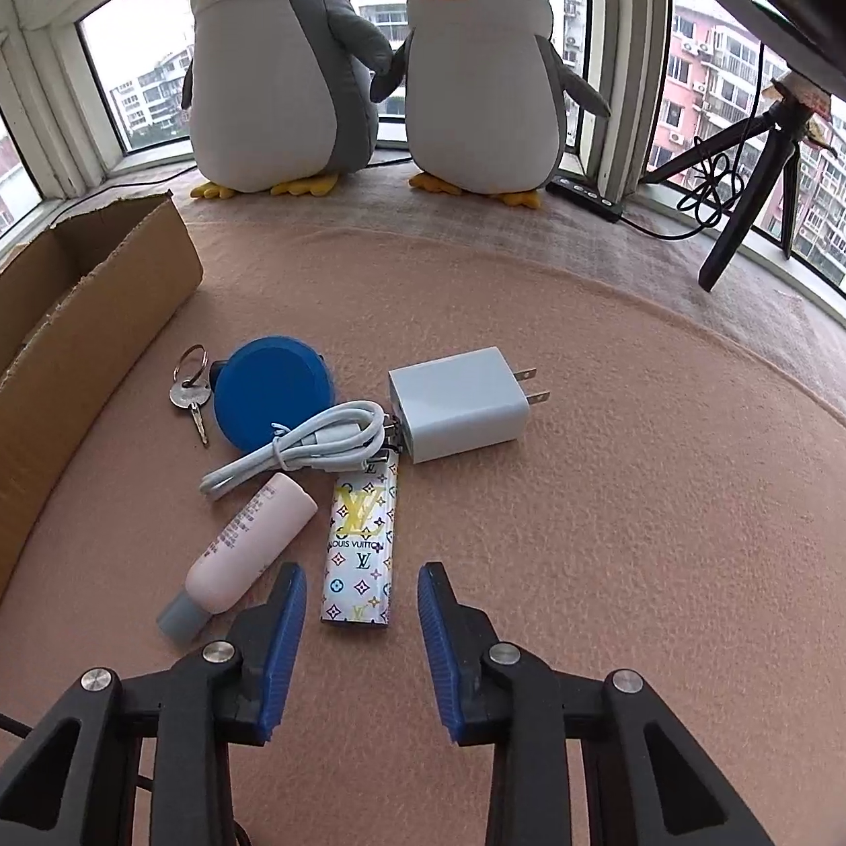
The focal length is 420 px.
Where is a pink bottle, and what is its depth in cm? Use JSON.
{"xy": [251, 545], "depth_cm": 13.4}
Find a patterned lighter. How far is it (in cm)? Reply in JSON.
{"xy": [360, 549], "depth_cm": 13.7}
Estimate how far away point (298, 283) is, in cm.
22.4
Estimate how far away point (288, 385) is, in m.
0.158
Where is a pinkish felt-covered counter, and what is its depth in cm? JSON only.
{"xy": [594, 471], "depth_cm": 15.1}
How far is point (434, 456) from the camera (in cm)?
15.5
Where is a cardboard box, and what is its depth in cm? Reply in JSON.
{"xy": [43, 417], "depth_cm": 15.3}
